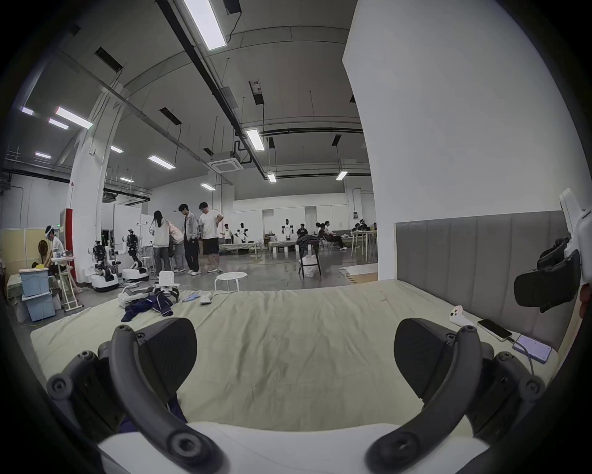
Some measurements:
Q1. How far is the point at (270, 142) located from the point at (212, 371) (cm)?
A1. about 827.2 cm

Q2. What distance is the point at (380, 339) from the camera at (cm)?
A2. about 45.4 cm

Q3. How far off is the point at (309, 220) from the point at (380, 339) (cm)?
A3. about 712.5 cm

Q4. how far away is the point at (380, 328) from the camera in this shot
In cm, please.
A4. about 52.0 cm

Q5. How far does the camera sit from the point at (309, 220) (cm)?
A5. about 749.6 cm

